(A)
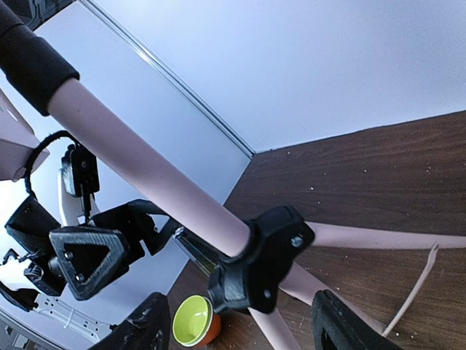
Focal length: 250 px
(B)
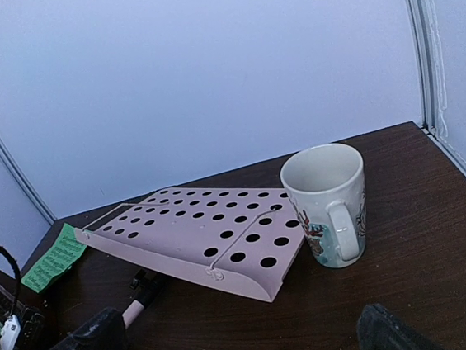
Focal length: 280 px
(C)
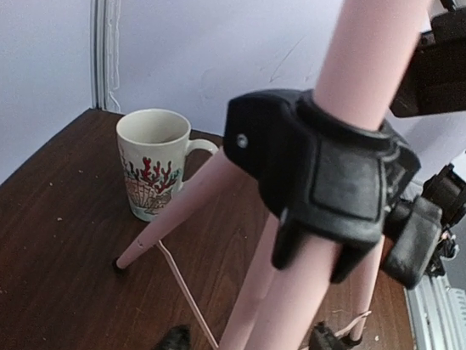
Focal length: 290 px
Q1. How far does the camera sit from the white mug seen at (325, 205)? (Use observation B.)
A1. 26.6 centimeters.

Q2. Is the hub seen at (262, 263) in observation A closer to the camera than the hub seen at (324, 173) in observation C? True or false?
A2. False.

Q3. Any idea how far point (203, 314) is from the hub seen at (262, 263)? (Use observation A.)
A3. 46.1 centimeters.

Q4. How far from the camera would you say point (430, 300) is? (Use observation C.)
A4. 35.0 centimeters.

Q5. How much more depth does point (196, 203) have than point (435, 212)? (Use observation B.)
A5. 22.0 centimeters.

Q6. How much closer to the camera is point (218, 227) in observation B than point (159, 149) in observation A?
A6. 37.7 centimeters.

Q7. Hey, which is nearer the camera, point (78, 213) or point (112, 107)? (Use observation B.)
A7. Point (112, 107).

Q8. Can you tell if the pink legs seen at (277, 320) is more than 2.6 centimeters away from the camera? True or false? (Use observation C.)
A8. True.

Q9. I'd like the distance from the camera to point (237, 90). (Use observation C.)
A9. 61.1 centimeters.

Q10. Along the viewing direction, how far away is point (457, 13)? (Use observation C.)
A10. 12.3 centimeters.

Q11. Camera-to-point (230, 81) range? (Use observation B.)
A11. 55.0 centimeters.

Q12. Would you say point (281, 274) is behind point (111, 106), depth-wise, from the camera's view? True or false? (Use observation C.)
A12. False.

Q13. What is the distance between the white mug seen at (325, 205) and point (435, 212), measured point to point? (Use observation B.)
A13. 21.0 centimeters.

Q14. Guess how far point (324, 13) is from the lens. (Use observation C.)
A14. 47.8 centimeters.

